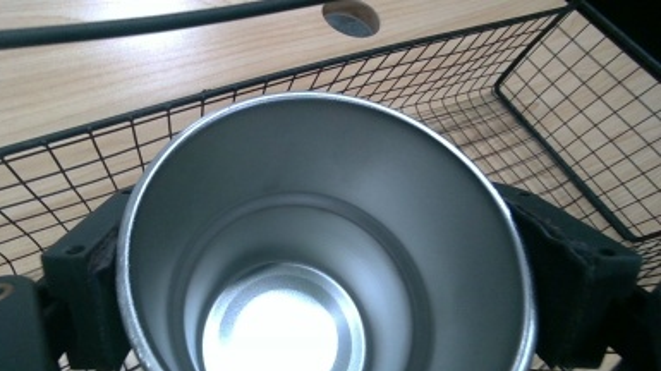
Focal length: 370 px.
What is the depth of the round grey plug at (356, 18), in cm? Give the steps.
Real size ≈ 4.7 cm
Edges: (323, 18), (378, 18)
Size in pixels = 378 − 323 = 55 px
Distance from the camera = focal length × real size / size in pixels = 370 × 4.7 / 55 = 31.6 cm
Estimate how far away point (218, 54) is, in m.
0.252
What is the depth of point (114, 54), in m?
0.235
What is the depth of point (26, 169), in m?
0.189
